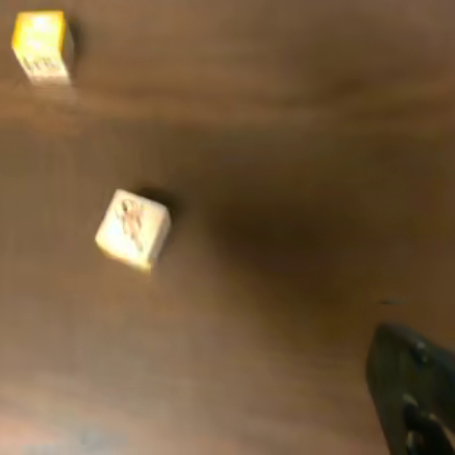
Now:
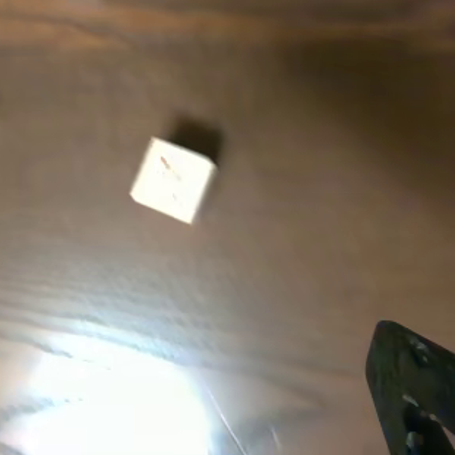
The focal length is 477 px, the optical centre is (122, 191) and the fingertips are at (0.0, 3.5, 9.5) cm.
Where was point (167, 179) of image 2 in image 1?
[129, 225]
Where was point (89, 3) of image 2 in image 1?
[66, 91]
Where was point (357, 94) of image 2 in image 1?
[286, 165]
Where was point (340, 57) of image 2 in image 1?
[270, 136]
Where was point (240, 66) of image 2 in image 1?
[189, 142]
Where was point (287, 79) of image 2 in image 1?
[229, 153]
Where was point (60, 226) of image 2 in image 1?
[25, 276]
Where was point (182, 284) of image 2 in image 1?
[138, 330]
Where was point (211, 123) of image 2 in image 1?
[165, 186]
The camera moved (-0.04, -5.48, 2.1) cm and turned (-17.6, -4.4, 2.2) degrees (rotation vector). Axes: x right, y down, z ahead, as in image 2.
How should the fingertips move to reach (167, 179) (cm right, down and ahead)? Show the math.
Same point in image 1: (129, 225)
Lens distortion: small
Without the rotation = (129, 225) rotated by (17.6, 4.4, -2.2) degrees = (165, 75)
Shift in y = 75 − 179 = -104 px
Pixels from centre = 75 − 191 = -116 px
Depth = (focal length × move down − pixels from centre × move ahead) ÷ shift = (477 × (-5.48) − (-116) × 2.1) ÷ (-104) = (-2613.96 − (-243.6)) ÷ (-104) = -2370.36 ÷ (-104) = 22.8 cm
Right of the camera = (x − centre x) × depth ÷ focal length = (167 − 122) × 22.8 ÷ 477 = 2.2 cm
Down from the camera = (y − centre y) × depth ÷ focal length = (179 − 191) × 22.8 ÷ 477 = -0.6 cm
From the fingertips = (right, down, depth) − fingertips = (2.2, -0.6, 22.8) − (0.0, 3.5, 9.5) = (2.2, -4.1, 13.3) cm
Would the fingertips close on that exact spot? no
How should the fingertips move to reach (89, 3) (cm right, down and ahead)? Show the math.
Same point in image 1: (66, 91)
Lens distortion: small
Without the rotation = (66, 91) rotated by (17.6, 4.4, -2.2) degrees = (91, -75)
Shift in y = -75 − 3 = -78 px
Pixels from centre = -75 − 191 = -266 px
Depth = (focal length × move down − pixels from centre × move ahead) ÷ shift = (477 × (-5.48) − (-266) × 2.1) ÷ (-78) = (-2613.96 − (-558.6)) ÷ (-78) = -2055.36 ÷ (-78) = 26.4 cm
Right of the camera = (x − centre x) × depth ÷ focal length = (89 − 122) × 26.4 ÷ 477 = -1.8 cm
Down from the camera = (y − centre y) × depth ÷ focal length = (3 − 191) × 26.4 ÷ 477 = -10.4 cm
From the fingertips = (right, down, depth) − fingertips = (-1.8, -10.4, 26.4) − (0.0, 3.5, 9.5) = (-1.8, -13.9, 16.9) cm
Would the fingertips close on that exact spot? no
